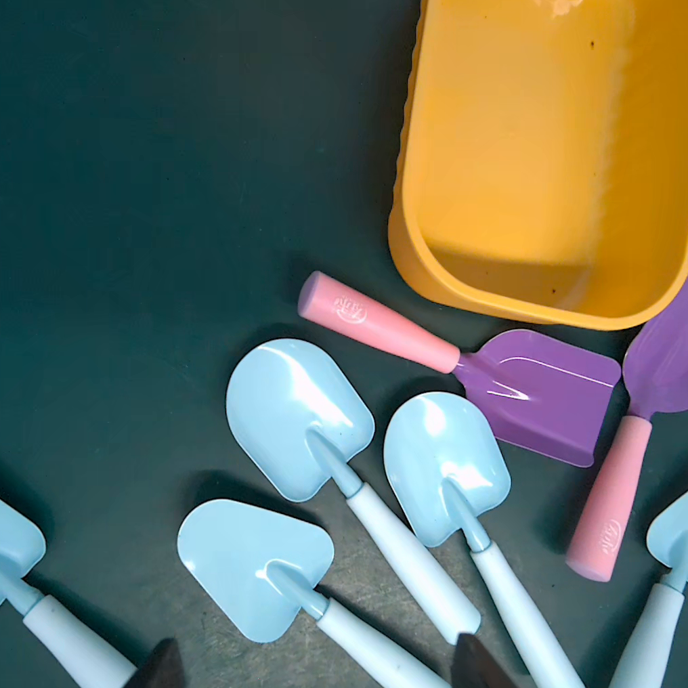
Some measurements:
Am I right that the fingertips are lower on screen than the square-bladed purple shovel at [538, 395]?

yes

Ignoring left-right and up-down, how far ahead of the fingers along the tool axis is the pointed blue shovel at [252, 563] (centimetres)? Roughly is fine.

13 cm

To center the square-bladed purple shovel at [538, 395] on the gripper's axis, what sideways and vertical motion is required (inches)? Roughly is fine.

5 in to the right; 2 in down

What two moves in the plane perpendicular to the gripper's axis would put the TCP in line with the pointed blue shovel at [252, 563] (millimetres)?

38 mm to the left; 123 mm down

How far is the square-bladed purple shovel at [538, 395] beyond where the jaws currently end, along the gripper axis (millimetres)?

187 mm

